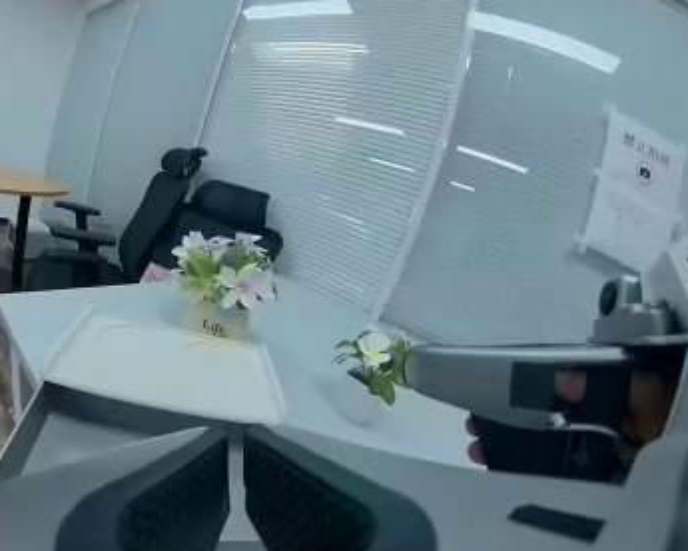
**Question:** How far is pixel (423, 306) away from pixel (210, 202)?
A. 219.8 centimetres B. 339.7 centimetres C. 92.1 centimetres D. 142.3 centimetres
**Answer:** C

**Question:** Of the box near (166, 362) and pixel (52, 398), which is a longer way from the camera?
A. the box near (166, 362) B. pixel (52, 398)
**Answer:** A

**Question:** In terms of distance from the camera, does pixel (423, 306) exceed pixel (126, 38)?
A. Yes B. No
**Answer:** B

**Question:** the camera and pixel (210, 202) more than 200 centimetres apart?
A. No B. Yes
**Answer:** A

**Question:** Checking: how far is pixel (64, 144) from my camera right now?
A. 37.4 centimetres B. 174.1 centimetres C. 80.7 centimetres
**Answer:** B

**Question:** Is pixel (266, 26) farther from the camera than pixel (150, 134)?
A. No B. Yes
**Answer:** A

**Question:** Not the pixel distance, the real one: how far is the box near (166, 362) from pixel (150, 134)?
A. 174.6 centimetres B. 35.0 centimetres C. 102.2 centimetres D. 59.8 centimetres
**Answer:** A

